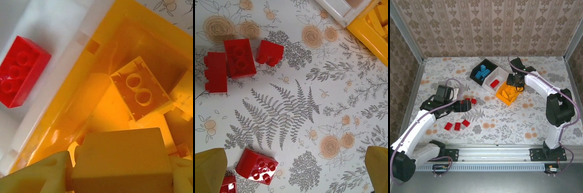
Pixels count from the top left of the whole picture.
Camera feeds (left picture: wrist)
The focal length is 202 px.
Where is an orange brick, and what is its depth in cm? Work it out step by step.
Pixel: (120, 162)
Edges: (73, 169), (172, 169)
Span in the image = 172 - 73 = 99 px
Actual span ≈ 3.6 cm
Depth = focal length × actual span / span in the image = 202 × 3.6 / 99 = 7.3 cm
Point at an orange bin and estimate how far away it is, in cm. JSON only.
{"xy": [181, 41], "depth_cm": 10.9}
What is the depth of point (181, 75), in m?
0.16
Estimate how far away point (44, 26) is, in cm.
20.8
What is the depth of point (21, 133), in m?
0.13
